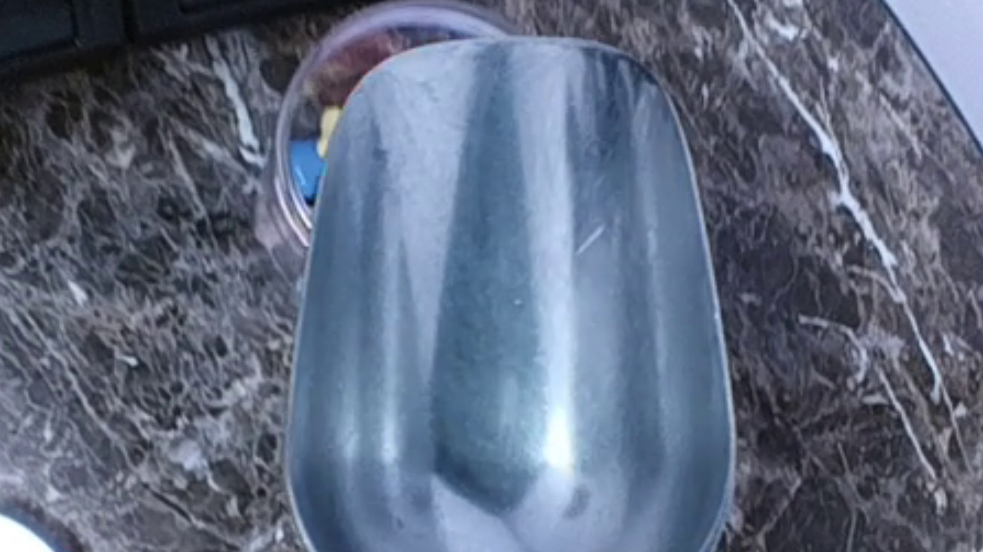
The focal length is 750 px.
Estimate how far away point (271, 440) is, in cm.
25.6
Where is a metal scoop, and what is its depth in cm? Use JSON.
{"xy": [509, 425], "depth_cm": 11.2}
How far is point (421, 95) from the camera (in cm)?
12.5
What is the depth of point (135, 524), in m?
0.234
